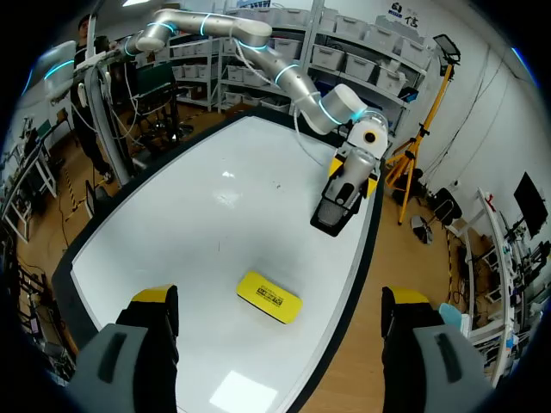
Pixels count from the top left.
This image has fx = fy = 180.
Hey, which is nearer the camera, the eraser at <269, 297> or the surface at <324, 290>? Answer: the eraser at <269, 297>
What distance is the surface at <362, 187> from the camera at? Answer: 30.0 centimeters
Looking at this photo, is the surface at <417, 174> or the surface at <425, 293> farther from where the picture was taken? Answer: the surface at <417, 174>
